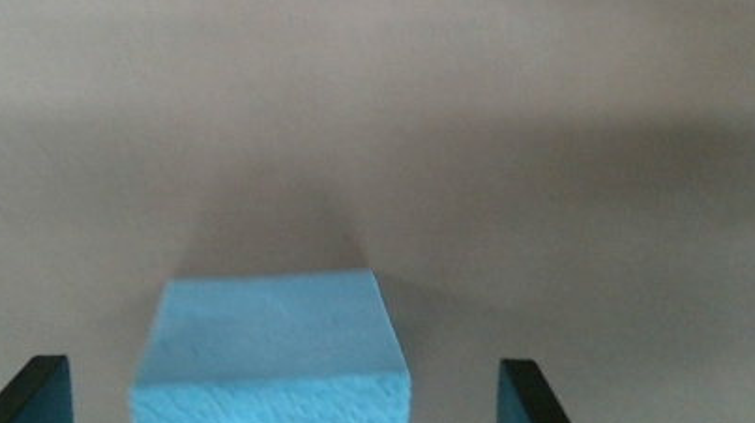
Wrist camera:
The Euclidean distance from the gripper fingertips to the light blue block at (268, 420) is 17 mm.
